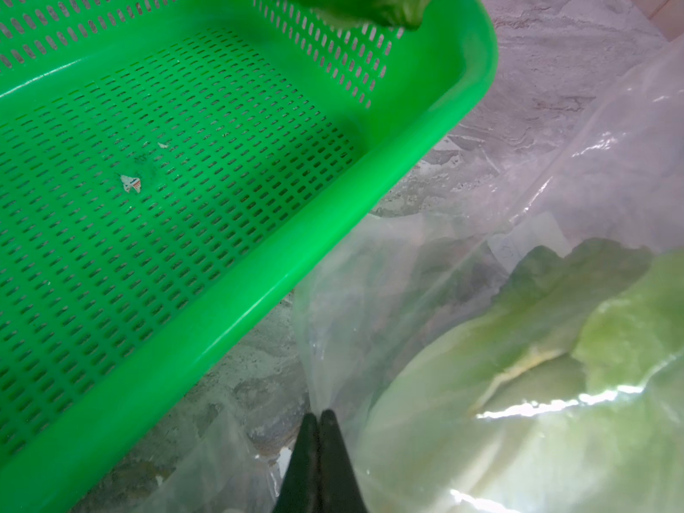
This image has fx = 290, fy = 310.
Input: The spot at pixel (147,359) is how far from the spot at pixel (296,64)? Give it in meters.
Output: Best guess: 0.236 m.
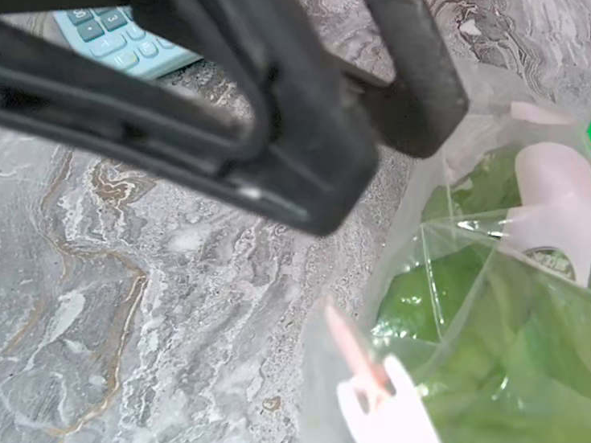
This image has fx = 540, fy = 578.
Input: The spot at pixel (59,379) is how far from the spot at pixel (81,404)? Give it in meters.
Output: Best guess: 0.018 m.
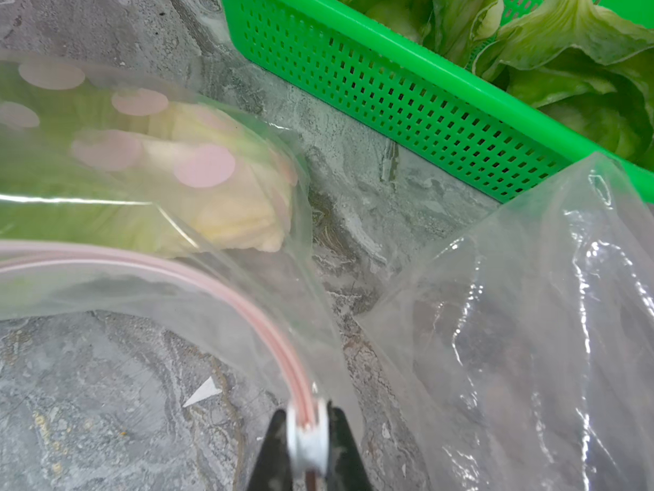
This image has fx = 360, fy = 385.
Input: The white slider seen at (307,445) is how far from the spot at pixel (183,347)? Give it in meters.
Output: Best guess: 0.151 m.
